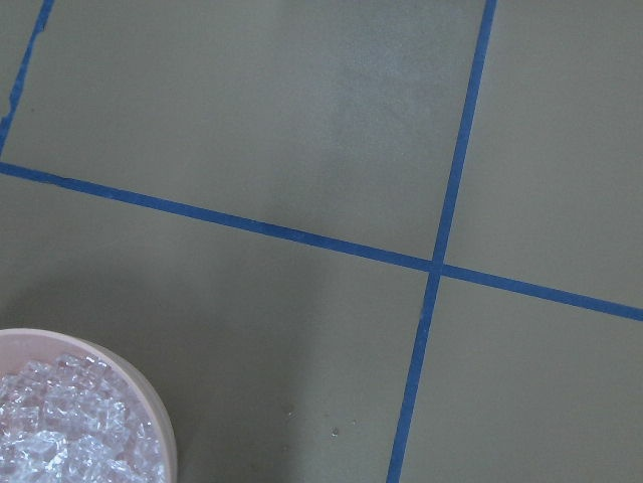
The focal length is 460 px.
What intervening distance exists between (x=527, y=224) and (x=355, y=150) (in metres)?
0.165

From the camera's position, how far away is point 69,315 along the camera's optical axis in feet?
1.295

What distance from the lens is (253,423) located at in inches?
15.08

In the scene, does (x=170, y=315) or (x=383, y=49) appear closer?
(x=170, y=315)

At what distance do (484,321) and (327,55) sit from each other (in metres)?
0.276

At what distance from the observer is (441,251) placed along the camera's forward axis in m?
0.403

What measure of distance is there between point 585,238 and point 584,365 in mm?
108

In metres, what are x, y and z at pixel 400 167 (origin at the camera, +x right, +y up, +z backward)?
(0.069, 0.064, -0.413)

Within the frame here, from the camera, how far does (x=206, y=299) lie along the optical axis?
15.63 inches

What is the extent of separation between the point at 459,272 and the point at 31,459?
359mm

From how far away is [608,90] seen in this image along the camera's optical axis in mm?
424

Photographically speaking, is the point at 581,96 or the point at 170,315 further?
the point at 581,96

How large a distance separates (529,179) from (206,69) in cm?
30.8

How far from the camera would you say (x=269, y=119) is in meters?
0.420

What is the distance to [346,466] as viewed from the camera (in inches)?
14.89

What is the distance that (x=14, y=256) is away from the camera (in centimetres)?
40.2

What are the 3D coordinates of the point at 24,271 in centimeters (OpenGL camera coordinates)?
(-25.7, -2.7, -40.0)

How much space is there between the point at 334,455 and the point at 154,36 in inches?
15.88

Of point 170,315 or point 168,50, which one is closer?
point 170,315

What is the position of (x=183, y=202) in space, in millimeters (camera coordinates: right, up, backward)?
(-123, 33, -409)

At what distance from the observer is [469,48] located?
430 mm
